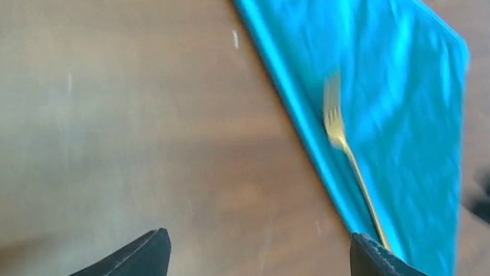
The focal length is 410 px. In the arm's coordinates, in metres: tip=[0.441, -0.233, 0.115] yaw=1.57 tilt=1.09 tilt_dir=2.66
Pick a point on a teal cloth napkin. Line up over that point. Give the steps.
Teal cloth napkin: pixel (321, 11)
Spot straight below the gripper: (142, 228)
Gap right in the picture: about 0.141 m
Gap up in the picture: about 0.166 m
Picture right, in the arm's axes = (cos(yaw), sin(yaw)) = (cos(1.57), sin(1.57)) = (0.001, 1.000)
Picture up, in the arm's axes = (-sin(yaw), cos(yaw)) = (-1.000, 0.001)
Move = gap right * picture right + gap up * picture up = 0.141 * (0.001, 1.000) + 0.166 * (-1.000, 0.001) = (-0.166, 0.141) m
Target = tip + move = (0.441, -0.233) + (-0.166, 0.141) = (0.275, -0.092) m
Distance to move = sqrt((-0.166)^2 + 0.141^2) = 0.218 m
Lined up before the move (within 0.02 m)? 0.218 >= 0.02, so no
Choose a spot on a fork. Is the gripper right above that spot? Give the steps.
Fork: pixel (334, 128)
Spot straight below the gripper: (142, 228)
Gap right in the picture: about 0.161 m
Gap up in the picture: about 0.075 m
Picture right, in the arm's axes = (cos(yaw), sin(yaw)) = (cos(1.57), sin(1.57)) = (0.001, 1.000)
Picture up, in the arm's axes = (-sin(yaw), cos(yaw)) = (-1.000, 0.001)
Move = gap right * picture right + gap up * picture up = 0.161 * (0.001, 1.000) + 0.075 * (-1.000, 0.001) = (-0.075, 0.161) m
Target = tip + move = (0.441, -0.233) + (-0.075, 0.161) = (0.366, -0.072) m
Distance to move = sqrt((-0.075)^2 + 0.161^2) = 0.178 m
Lined up (within 0.02 m)? 0.178 >= 0.02, so no
